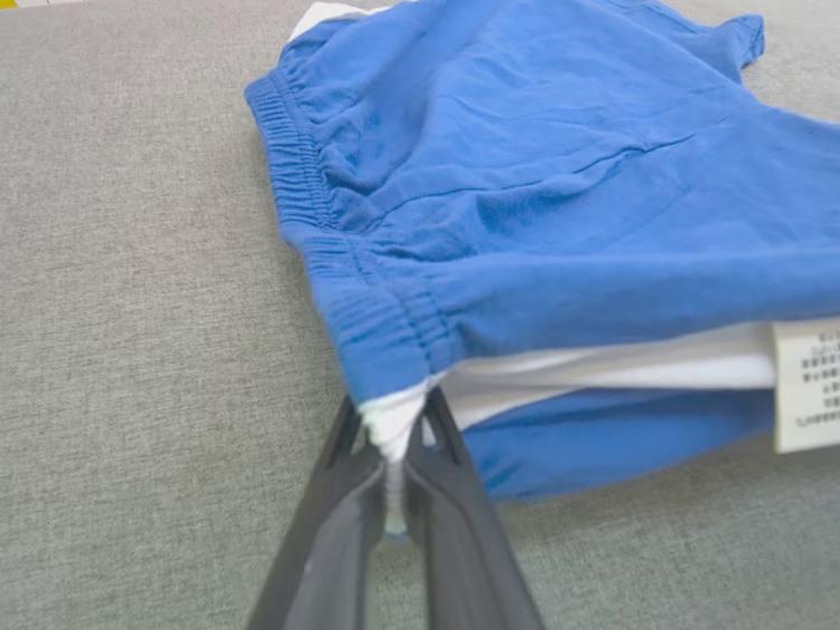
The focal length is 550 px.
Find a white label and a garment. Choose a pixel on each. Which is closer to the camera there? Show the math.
White label: at (833, 385), depth ~ 12.4 cm
Garment: at (550, 195), depth ~ 20.3 cm
Depths: 12.4 < 20.3
Closer to the camera: white label
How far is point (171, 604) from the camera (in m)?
0.136
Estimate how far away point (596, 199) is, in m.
0.211
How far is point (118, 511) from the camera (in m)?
0.148
